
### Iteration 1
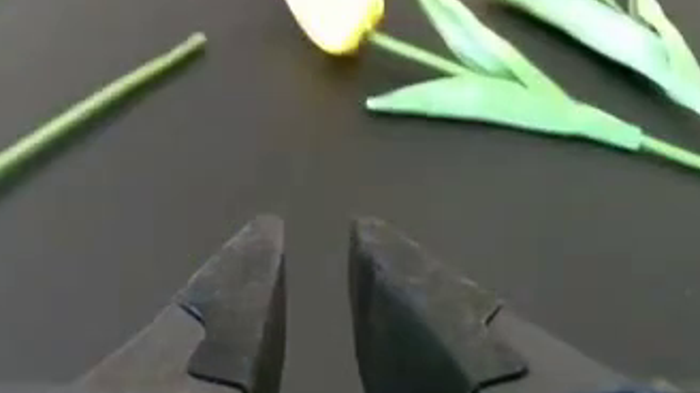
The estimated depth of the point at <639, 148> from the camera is 28.3 cm.

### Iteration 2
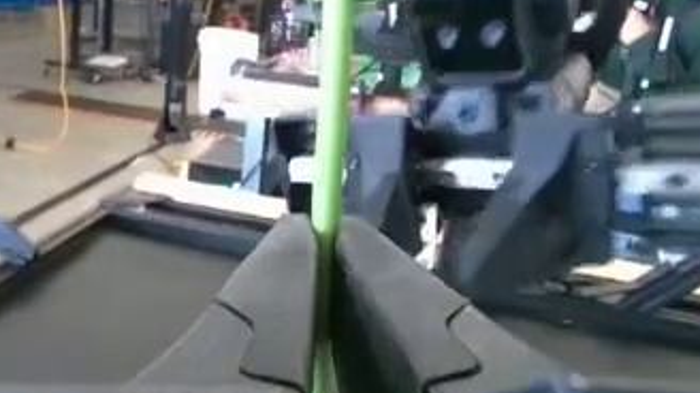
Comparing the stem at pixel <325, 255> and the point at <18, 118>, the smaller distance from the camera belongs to the stem at pixel <325, 255>.
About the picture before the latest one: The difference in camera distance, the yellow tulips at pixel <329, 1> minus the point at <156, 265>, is 6.6 cm.
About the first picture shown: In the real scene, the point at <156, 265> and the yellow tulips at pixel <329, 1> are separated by 12.7 cm, point to point.
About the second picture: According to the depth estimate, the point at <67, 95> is 496.5 cm from the camera.
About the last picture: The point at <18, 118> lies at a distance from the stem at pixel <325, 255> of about 485.2 cm.
